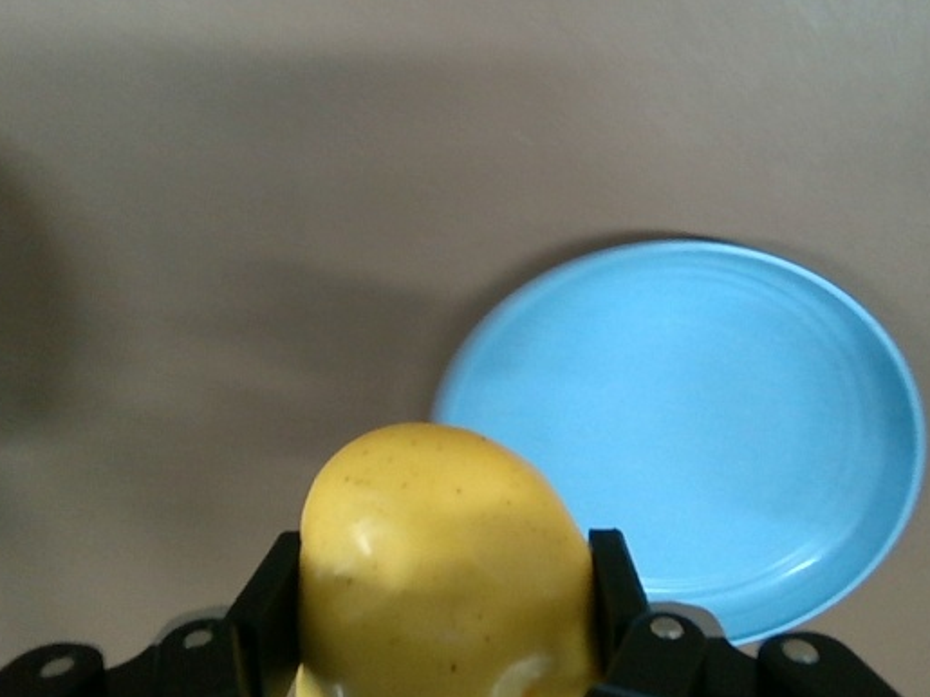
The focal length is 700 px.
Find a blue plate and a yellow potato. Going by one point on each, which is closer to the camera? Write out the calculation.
Blue plate: at (716, 408), depth ≈ 29.3 cm
Yellow potato: at (446, 571), depth ≈ 12.7 cm
Comparison: 12.7 < 29.3
Answer: yellow potato
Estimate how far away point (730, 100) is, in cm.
25.9
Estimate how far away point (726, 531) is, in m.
0.312
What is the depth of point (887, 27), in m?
0.245
